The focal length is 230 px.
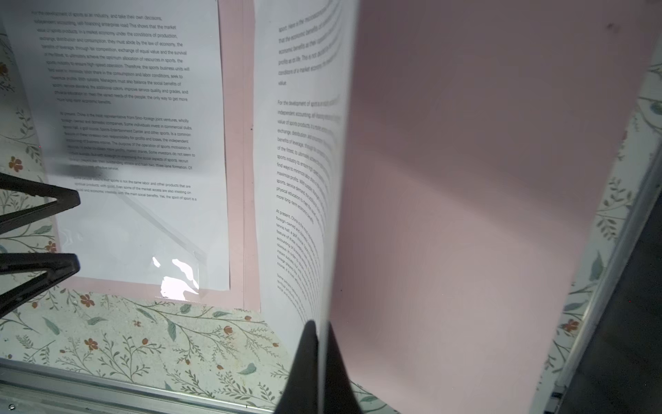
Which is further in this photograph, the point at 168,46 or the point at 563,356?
the point at 563,356

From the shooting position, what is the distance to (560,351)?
261 millimetres

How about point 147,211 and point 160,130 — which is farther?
point 147,211

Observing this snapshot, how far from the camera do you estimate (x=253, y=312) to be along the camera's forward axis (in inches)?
11.10

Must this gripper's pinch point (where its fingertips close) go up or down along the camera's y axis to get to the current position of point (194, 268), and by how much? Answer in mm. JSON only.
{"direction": "down", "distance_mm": 22}

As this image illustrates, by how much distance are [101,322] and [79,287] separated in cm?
5.2

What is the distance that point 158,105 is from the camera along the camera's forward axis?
23.5cm

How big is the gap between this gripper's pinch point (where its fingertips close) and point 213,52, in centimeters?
24.3

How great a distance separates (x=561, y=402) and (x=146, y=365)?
0.542 m

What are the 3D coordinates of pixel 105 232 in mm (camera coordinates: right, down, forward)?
(-252, 33, 272)

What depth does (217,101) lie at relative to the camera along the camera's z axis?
0.754 feet

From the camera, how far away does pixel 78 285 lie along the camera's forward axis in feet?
0.959

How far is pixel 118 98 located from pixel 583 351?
1.889 ft

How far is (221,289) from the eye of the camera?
27.6cm

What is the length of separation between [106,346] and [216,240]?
22.9cm

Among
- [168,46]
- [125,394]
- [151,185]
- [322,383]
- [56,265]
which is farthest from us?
[125,394]

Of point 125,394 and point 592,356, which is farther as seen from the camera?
point 125,394

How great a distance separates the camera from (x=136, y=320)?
300 millimetres

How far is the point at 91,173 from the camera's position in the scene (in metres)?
0.258

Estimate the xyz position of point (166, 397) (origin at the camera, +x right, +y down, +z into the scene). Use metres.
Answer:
(-0.218, 0.259, 0.326)

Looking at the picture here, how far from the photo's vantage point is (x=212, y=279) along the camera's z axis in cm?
27.4

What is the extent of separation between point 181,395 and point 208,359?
7.6 cm

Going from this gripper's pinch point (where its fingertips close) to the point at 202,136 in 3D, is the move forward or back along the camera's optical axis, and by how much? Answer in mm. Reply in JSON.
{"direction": "forward", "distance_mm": 144}

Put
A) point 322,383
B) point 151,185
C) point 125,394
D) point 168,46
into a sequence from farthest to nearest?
point 125,394, point 151,185, point 168,46, point 322,383

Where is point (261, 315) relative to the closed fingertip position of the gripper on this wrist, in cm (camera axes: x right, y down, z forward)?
(-7.1, 7.8, 18.7)

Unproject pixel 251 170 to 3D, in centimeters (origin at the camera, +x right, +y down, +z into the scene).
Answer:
(-7.2, -3.1, 24.1)

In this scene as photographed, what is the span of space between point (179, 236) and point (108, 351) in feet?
0.675
